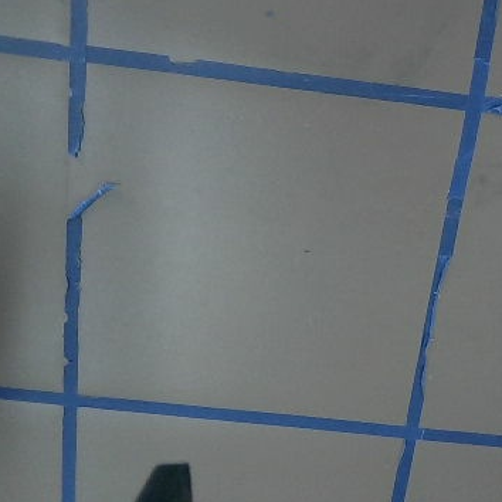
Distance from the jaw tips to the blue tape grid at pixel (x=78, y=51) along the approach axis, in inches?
9.7 in

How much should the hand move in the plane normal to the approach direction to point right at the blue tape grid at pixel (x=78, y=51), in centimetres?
16.9 cm to the left; 14.4 cm up

